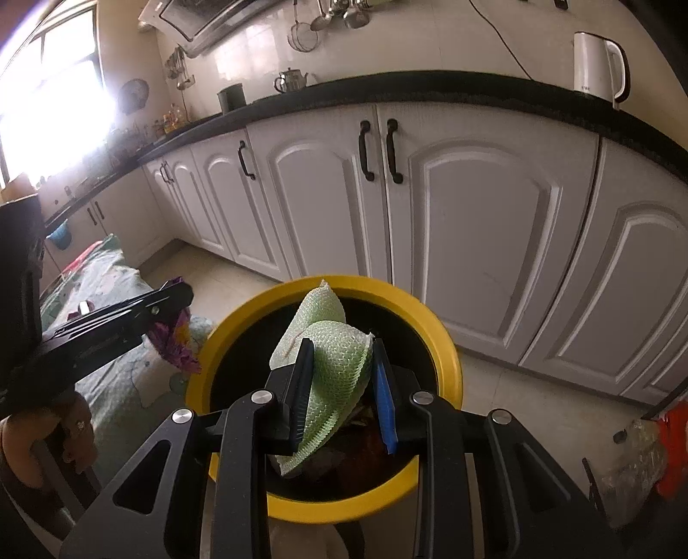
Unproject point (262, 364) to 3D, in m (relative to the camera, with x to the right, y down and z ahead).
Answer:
(-0.106, 0.110, 0.329)

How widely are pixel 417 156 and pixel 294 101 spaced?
0.946 ft

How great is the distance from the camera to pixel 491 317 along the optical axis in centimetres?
55.2

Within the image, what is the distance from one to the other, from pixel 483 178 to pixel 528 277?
219 millimetres

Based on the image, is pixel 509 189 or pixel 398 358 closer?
pixel 398 358

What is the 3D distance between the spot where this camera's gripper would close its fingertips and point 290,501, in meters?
0.141

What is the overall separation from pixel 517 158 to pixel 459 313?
1.298 ft

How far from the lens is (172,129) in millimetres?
1387

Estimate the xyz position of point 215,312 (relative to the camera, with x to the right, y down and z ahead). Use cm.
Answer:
(-57.8, 13.8, 110.8)

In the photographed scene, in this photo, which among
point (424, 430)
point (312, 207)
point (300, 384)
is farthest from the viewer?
point (312, 207)

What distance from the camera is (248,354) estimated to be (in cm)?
31.0

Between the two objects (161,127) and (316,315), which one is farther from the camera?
(161,127)

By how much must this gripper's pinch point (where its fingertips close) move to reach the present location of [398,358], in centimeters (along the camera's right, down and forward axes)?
(6.8, 5.7, 18.0)

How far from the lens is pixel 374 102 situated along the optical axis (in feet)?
1.288

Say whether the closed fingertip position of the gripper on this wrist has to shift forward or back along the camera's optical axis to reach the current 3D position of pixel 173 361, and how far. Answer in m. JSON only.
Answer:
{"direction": "forward", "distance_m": 0.021}

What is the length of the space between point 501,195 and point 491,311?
11.08 inches

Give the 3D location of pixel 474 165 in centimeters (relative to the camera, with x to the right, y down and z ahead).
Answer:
(22.3, -19.6, 37.2)

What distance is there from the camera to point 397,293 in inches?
11.52

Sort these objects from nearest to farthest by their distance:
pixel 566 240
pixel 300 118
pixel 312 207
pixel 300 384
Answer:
1. pixel 300 384
2. pixel 566 240
3. pixel 300 118
4. pixel 312 207

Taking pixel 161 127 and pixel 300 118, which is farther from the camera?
pixel 161 127

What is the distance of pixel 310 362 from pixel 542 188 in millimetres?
441

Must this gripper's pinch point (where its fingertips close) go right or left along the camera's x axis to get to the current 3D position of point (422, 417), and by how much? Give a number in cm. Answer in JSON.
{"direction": "right", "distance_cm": 2.3}

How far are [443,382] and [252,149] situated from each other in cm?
71.6

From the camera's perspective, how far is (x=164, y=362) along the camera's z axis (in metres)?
0.214

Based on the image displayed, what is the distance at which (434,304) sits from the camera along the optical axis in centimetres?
63.7

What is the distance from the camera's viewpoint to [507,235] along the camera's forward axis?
0.412 m

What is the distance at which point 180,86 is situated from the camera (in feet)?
4.351
